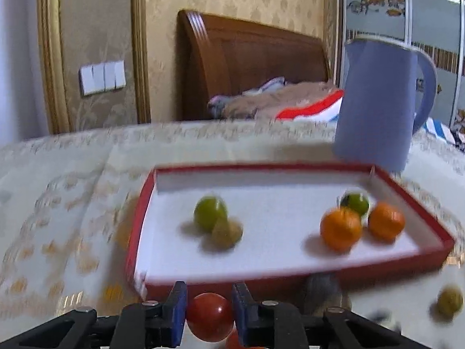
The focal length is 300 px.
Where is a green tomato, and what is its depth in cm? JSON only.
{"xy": [211, 207], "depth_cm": 29.4}
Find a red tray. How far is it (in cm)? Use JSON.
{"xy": [280, 203], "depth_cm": 35.3}
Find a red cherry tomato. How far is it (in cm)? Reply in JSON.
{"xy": [208, 313], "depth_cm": 13.3}
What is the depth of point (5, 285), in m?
0.23
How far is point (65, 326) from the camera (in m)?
0.08
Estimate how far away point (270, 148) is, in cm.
52.1
